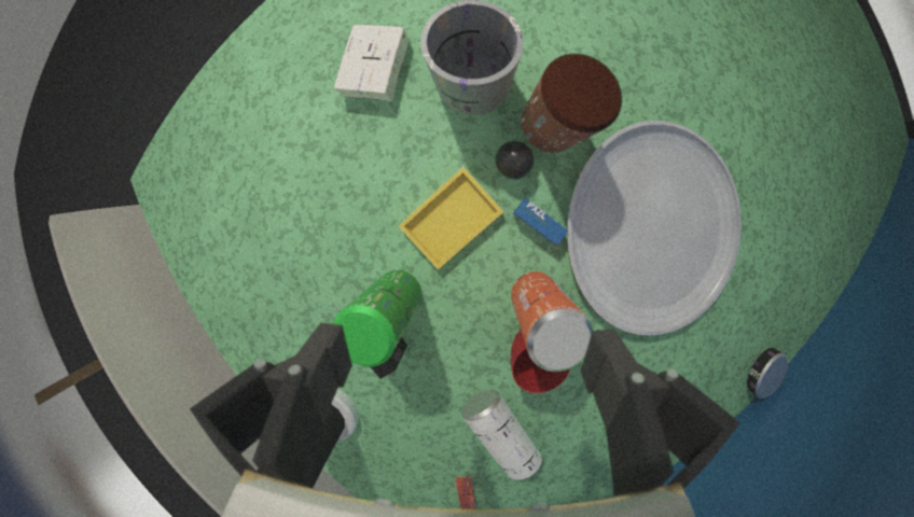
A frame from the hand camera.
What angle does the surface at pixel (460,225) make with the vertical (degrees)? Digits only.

90

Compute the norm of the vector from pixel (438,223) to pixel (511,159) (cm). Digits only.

10.5

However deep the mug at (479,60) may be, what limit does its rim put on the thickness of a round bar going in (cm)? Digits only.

7.4

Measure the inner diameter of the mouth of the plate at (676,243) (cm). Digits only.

24.6

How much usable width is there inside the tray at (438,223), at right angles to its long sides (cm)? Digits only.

5.4

